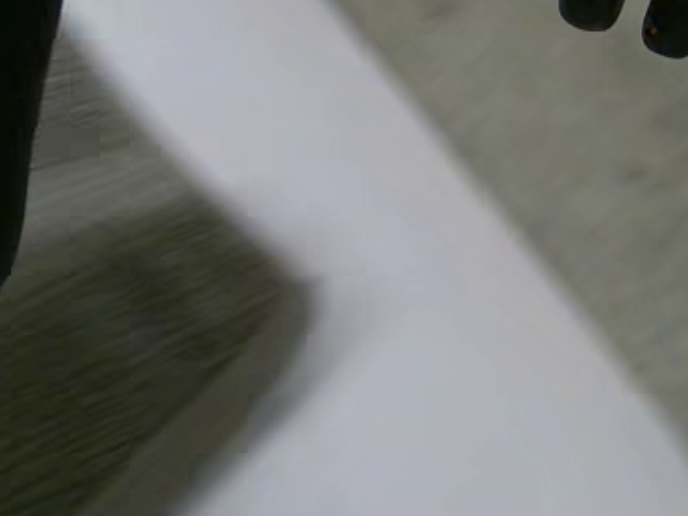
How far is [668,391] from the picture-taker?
0.604 meters

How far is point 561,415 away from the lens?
45.2 centimetres

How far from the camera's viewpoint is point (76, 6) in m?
0.322

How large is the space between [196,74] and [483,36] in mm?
297

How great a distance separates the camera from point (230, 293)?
0.293 m

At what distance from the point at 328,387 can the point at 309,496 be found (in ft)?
0.172

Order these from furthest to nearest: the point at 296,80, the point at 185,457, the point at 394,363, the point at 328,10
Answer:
the point at 328,10 > the point at 296,80 > the point at 394,363 > the point at 185,457

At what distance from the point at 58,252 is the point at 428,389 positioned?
7.51 inches

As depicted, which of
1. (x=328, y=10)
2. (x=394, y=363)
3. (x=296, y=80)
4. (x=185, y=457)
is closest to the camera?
(x=185, y=457)

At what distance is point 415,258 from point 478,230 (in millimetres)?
129

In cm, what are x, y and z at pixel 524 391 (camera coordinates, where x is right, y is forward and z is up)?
(10.8, 43.4, -7.9)

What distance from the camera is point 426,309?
0.405 m

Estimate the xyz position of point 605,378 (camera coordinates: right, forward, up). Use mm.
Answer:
(201, 558, -92)

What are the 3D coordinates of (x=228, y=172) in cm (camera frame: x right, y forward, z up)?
(-5.3, 33.8, 3.9)

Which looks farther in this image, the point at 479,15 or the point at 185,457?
the point at 479,15

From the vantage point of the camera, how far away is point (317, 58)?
51.2 cm

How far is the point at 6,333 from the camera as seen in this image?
209 mm

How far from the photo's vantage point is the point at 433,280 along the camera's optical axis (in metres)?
0.437

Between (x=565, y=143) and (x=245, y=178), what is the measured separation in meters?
0.329

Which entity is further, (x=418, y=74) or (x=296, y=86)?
(x=418, y=74)

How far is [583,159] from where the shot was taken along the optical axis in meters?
0.578
